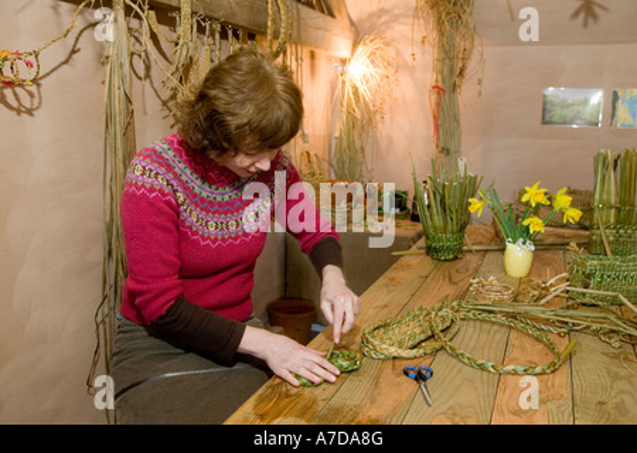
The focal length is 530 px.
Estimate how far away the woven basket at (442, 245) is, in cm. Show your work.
Endpoints: (425, 246), (463, 246)
Physical span: about 14.1 cm
Span in the image = 463 - 425 = 38 px
Depth = focal length * physical span / span in the image = 530 * 14.1 / 38 = 196.7 cm
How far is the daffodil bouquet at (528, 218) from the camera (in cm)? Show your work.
Endpoints: (468, 210), (572, 202)
Physical span: about 34.5 cm
Span in the image = sqrt((572 - 468)^2 + (210 - 202)^2) = 104 px
Depth = focal length * physical span / span in the image = 530 * 34.5 / 104 = 175.8 cm
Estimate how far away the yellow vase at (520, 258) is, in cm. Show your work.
Endpoints: (518, 243), (518, 279)
Physical span: about 11.7 cm
Span in the image = 279 - 243 = 36 px
Depth = focal length * physical span / span in the image = 530 * 11.7 / 36 = 172.2 cm
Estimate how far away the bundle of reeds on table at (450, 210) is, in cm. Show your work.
Endpoints: (433, 159), (448, 261)
Physical span: about 37.5 cm
Span in the image = sqrt((448 - 433)^2 + (261 - 159)^2) = 103 px
Depth = focal length * physical span / span in the image = 530 * 37.5 / 103 = 193.0 cm
